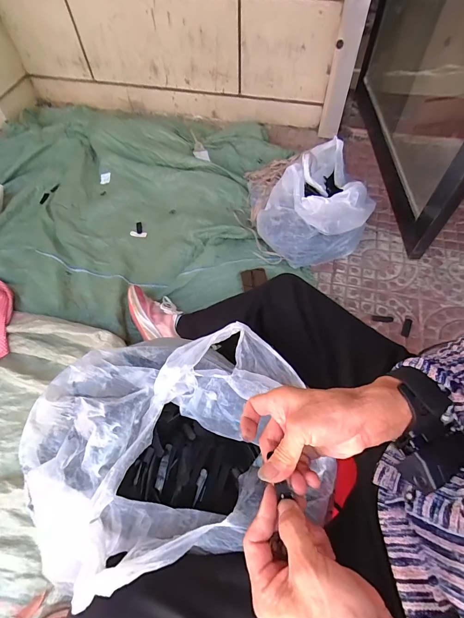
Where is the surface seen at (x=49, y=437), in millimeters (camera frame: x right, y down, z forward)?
(-248, 174, 434)

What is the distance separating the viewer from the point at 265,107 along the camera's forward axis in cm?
136.3

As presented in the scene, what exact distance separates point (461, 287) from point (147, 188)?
1.106m

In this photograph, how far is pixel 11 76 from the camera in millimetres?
1374

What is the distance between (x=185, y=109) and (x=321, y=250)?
3.105 ft

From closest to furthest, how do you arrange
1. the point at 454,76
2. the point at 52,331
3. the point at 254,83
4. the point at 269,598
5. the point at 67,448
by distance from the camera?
1. the point at 269,598
2. the point at 67,448
3. the point at 52,331
4. the point at 254,83
5. the point at 454,76

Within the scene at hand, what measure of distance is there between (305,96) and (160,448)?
143.5cm

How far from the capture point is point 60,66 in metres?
1.363

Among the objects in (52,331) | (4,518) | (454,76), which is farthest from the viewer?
(454,76)

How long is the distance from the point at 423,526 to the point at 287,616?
0.137m

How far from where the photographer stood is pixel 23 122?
1.328 meters

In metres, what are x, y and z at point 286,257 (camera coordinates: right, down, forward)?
(0.168, -0.161, 0.986)

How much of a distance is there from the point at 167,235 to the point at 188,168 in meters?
0.290

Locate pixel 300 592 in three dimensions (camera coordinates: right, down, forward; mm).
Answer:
(46, 190, 214)

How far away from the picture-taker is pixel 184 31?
113.4 centimetres

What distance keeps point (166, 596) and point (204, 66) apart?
1.520m

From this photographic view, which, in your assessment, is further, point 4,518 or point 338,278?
point 338,278

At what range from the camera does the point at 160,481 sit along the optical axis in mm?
441

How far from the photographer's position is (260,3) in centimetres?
102.0

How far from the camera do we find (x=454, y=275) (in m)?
0.995

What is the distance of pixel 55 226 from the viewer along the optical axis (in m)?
1.094

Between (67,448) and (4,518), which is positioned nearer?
(67,448)

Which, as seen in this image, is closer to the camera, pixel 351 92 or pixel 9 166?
pixel 9 166
